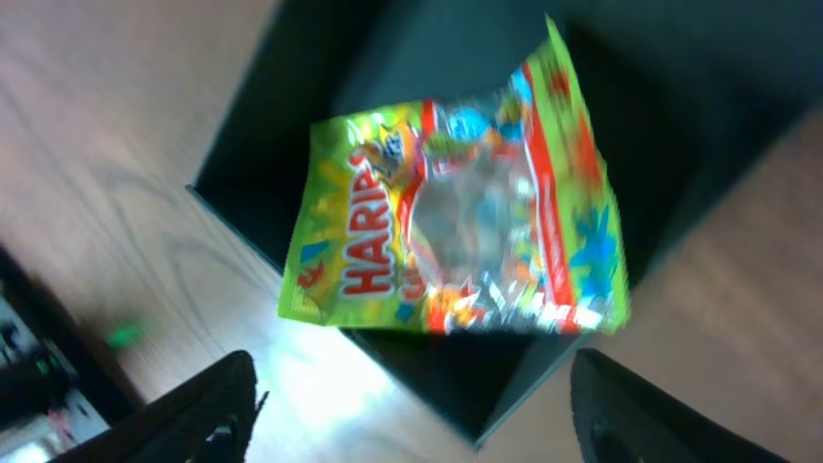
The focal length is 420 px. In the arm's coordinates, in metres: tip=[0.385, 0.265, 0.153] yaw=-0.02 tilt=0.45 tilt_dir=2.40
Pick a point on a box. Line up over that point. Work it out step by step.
Box: at (358, 55)
Spot straight below the gripper: (484, 277)
Offset right in the image ≈ -0.092 m
Offset up in the image ≈ 0.118 m
Image right, in the arm's axes = (cos(yaw), sin(yaw)) = (cos(-0.02), sin(-0.02)) = (1.000, -0.020)
Image up, in the arm's axes = (-sin(yaw), cos(yaw)) = (0.020, 1.000)
Move = offset right · image right + offset up · image up = -0.092 · (1.000, -0.020) + 0.118 · (0.020, 1.000) = (-0.090, 0.120) m
Target = tip + move = (0.385, 0.265) + (-0.090, 0.120) = (0.295, 0.385) m
Distance to move = √((-0.090)² + 0.120²) = 0.150 m
Lined up to begin with (within 0.02 m)? 0.150 ≥ 0.02, so no
